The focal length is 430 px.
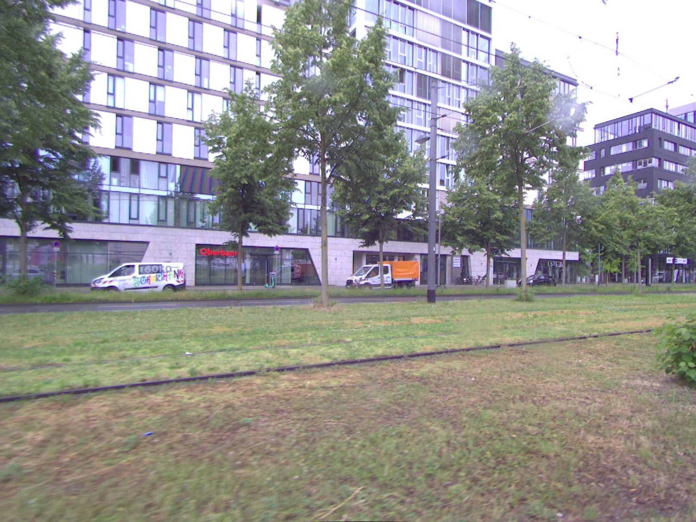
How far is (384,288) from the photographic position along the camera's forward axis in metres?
28.7

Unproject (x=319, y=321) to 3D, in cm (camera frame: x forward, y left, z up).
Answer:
(1033, 68, -139)

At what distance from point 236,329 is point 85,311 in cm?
553

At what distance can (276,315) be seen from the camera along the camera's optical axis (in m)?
11.8

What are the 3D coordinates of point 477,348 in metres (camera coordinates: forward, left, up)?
(7.31, -2.25, -1.45)

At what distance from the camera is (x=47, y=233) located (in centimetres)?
3191

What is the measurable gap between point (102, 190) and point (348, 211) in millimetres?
19669

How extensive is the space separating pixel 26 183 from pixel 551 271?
58251mm

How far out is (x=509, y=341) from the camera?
26.4ft

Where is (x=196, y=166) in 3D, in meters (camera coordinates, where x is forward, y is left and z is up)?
(36.95, 12.80, 7.70)

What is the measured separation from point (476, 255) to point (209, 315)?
45.1m

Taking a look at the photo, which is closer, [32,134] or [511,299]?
[32,134]

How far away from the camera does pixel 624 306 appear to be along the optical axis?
15.6 m

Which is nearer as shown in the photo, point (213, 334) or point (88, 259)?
point (213, 334)

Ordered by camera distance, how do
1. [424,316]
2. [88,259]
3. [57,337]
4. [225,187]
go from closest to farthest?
[57,337] < [424,316] < [225,187] < [88,259]

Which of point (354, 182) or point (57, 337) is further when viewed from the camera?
point (354, 182)

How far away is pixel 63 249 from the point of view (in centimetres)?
3258

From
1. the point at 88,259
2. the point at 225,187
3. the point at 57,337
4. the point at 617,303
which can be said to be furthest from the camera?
the point at 88,259

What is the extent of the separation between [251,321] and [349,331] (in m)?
3.02

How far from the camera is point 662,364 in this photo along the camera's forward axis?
5156 mm

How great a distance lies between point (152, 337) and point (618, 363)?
7983 millimetres

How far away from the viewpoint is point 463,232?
3337 centimetres

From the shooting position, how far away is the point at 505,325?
10.1 metres
